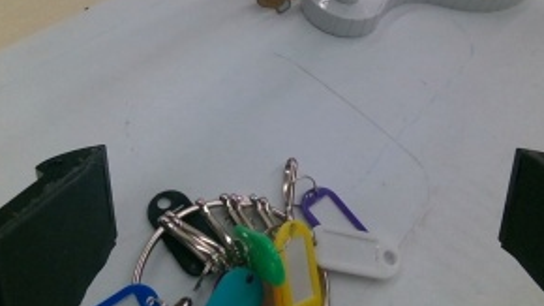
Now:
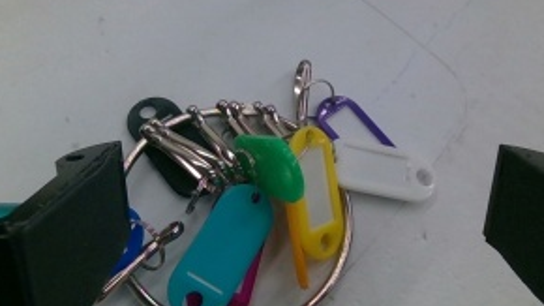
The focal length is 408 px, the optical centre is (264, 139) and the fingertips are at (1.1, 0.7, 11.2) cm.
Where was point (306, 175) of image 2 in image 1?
[289, 262]
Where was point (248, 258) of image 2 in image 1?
out of view
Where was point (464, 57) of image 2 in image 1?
[428, 148]
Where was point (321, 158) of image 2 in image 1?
[303, 245]
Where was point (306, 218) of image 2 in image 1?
[290, 295]
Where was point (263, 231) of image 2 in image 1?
out of view
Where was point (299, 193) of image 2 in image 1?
[281, 279]
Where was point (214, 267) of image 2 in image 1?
out of view
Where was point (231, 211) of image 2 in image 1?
[230, 289]
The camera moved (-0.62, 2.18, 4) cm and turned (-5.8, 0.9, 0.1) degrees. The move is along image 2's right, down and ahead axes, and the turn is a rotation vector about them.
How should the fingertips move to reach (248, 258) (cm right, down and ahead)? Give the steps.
In image 1: out of view, so can't triangulate
Estimated depth ≈ 13.2 cm
Right of the camera = (x − centre x) × depth / focal length = (248 − 264) × 13.2 / 408 = -0.5 cm
Down from the camera = (y − centre y) × depth / focal length = (258 − 139) × 13.2 / 408 = 3.9 cm
From the fingertips = (right, down, depth) − fingertips = (-0.5, 3.9, 13.2) − (1.1, 0.7, 11.2) = (-1.6, 3.2, 2.0) cm
Is that point where the fingertips would close? no
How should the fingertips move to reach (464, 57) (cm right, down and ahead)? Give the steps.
In image 1: (428, 148)
Lens distortion: small
Without the rotation = (428, 148) rotated by (5.8, -0.9, -0.1) degrees = (421, 106)
Shift in y = 106 − 57 = 49 px
Pixels from centre = 106 − 139 = -33 px
Depth = (focal length × move down − pixels from centre × move ahead) / shift = (408 × 2.18 − (-33) × 4) / 49 = (889.44 − (-132)) / 49 = 1021.44 / 49 = 20.8 cm
Right of the camera = (x − centre x) × depth / focal length = (464 − 264) × 20.8 / 408 = 10.2 cm
Down from the camera = (y − centre y) × depth / focal length = (57 − 139) × 20.8 / 408 = -4.2 cm
From the fingertips = (right, down, depth) − fingertips = (10.2, -4.2, 20.8) − (1.1, 0.7, 11.2) = (9.1, -4.9, 9.6) cm
Is that point where the fingertips would close? no
